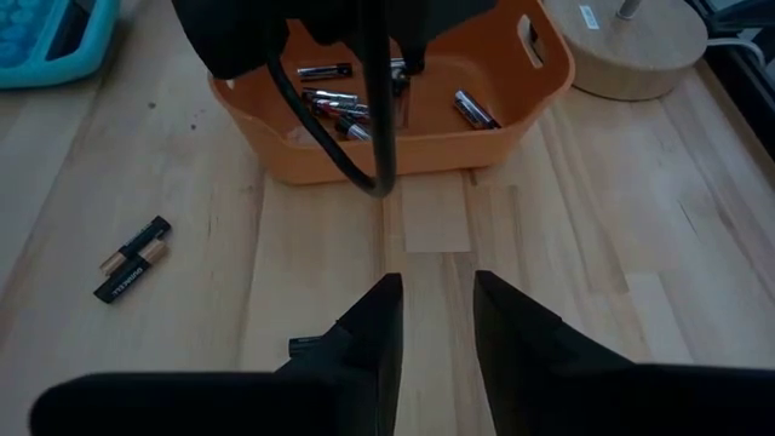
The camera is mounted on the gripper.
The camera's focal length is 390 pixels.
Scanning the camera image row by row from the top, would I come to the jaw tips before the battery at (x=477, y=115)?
No.
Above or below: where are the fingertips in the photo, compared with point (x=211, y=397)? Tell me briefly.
In the photo, the fingertips are above point (x=211, y=397).
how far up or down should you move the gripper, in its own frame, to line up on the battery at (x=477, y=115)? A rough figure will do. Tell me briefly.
You'd move 3 centimeters up.
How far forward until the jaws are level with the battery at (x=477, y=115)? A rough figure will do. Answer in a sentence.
In the pointing direction, the distance still to close between the jaws and the battery at (x=477, y=115) is 20 centimeters.
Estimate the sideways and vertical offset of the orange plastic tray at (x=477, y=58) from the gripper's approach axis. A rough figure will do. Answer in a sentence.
The gripper should go 6 centimeters to the right and 7 centimeters up.
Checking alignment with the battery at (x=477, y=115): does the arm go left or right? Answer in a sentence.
To reach the battery at (x=477, y=115), the hand has to go right.
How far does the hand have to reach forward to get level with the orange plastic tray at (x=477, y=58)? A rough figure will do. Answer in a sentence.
The along-axis distance from the fingertips to the orange plastic tray at (x=477, y=58) works out to 25 centimeters.
